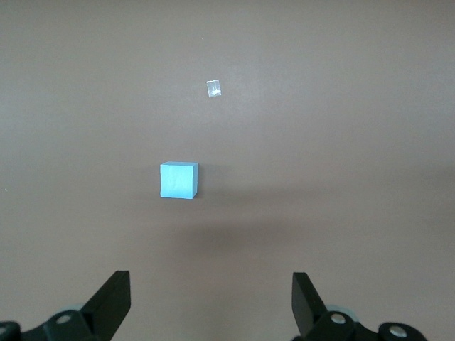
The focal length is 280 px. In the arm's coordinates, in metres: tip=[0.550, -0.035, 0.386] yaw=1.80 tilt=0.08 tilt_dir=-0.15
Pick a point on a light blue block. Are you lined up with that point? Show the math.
Light blue block: pixel (179, 175)
Going straight down, the gripper lands at: (230, 172)
Offset right in the picture ~ -0.090 m
Offset up in the picture ~ 0.005 m
Picture right, in the arm's axes = (cos(yaw), sin(yaw)) = (cos(1.80), sin(1.80)) = (-0.227, 0.974)
Picture up, in the arm's axes = (-sin(yaw), cos(yaw)) = (-0.974, -0.227)
Move = offset right * picture right + offset up * picture up = -0.090 * (-0.227, 0.974) + 0.005 * (-0.974, -0.227) = (0.016, -0.089) m
Goal = tip + move = (0.550, -0.035) + (0.016, -0.089) = (0.566, -0.124) m
Distance to move = sqrt(0.016**2 + (-0.089)**2) = 0.090 m
Lined up (within 0.02 m)? 0.090 >= 0.02, so no
